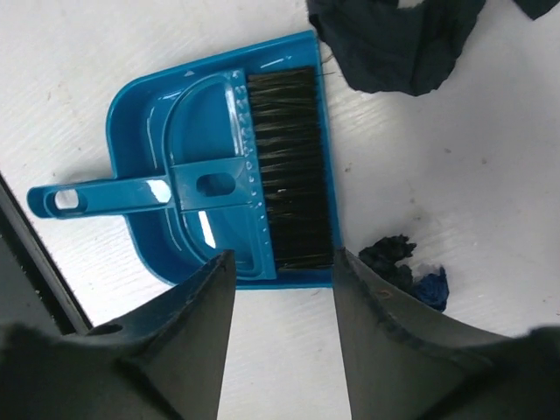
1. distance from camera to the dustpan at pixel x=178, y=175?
20 cm.
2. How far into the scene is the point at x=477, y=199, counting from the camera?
18 cm.
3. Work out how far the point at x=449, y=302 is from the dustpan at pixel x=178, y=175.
16 cm.
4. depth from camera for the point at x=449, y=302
19 cm.
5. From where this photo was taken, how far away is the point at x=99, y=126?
23 cm.
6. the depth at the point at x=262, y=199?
19 cm.
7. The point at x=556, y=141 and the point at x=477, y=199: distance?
4 cm.
